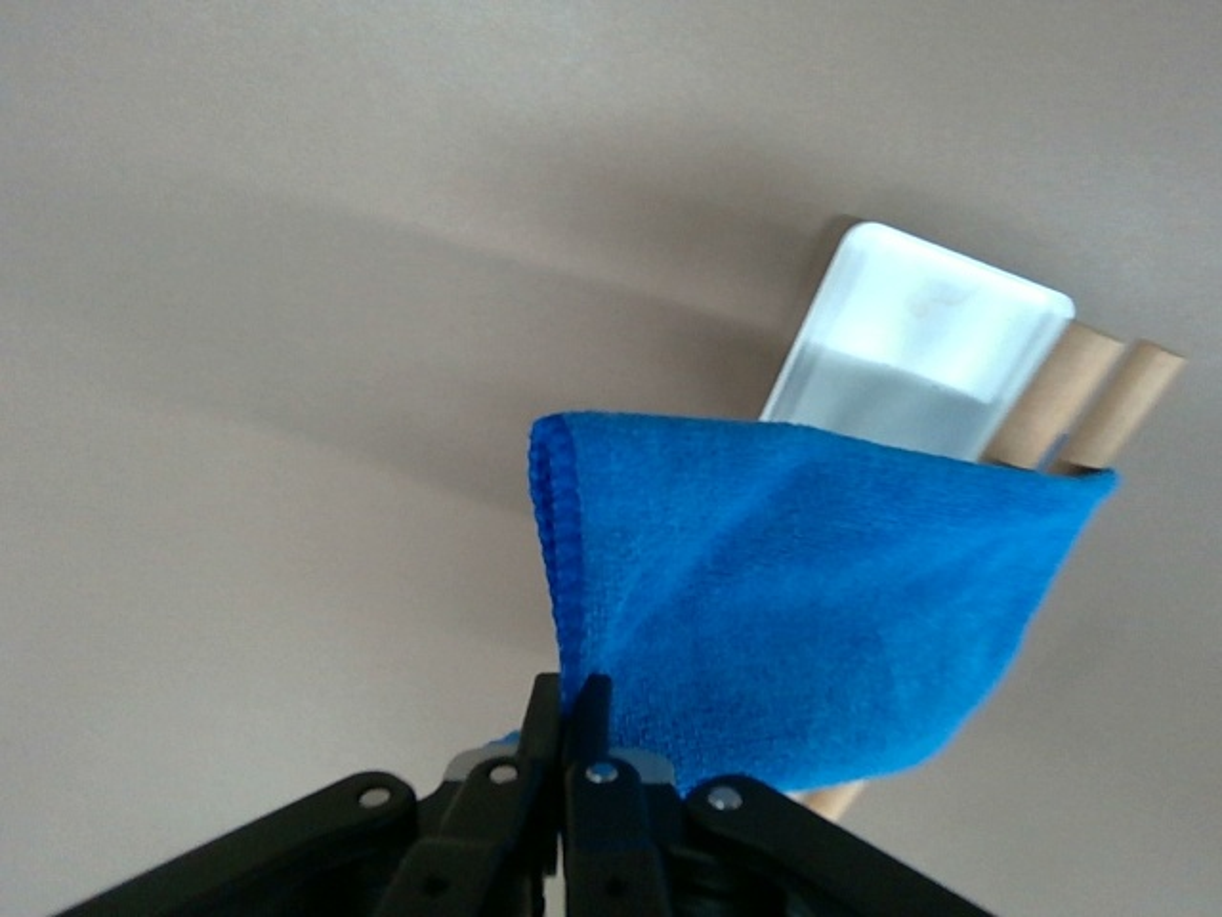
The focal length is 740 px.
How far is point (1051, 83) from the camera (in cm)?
29.2
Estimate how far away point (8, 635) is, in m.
0.419
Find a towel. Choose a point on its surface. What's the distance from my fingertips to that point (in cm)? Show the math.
Where the fingertips would meet: pixel (570, 746), depth ≈ 16.4 cm
Towel: pixel (799, 600), depth ≈ 19.6 cm
Ahead = object depth - fingertip depth = 19.6 - 16.4 = 3.2 cm
Right of the fingertips ≈ 5.9 cm
Down from the fingertips ≈ -2.7 cm
Straight-line distance = sqrt(ahead^2 + right^2 + down^2) = sqrt(3.2^2 + 5.9^2 + (-2.7)^2) = 7.2 cm
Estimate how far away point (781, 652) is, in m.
0.192
